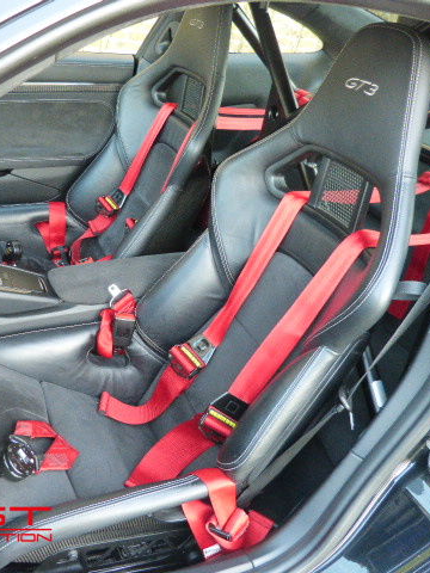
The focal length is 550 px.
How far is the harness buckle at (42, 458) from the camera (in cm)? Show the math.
Edges: (2, 454), (79, 454)
Real size ≈ 16.1 cm
Size in pixels = 79 − 2 = 77 px
Distance from the camera = focal length × real size / size in pixels = 550 × 16.1 / 77 = 115.0 cm
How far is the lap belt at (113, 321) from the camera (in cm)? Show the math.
Edges: (122, 288), (107, 358)
Real size ≈ 16.2 cm
Size in pixels = √((122 − 107)² + (358 − 288)²) = 72 px
Distance from the camera = focal length × real size / size in pixels = 550 × 16.2 / 72 = 123.8 cm
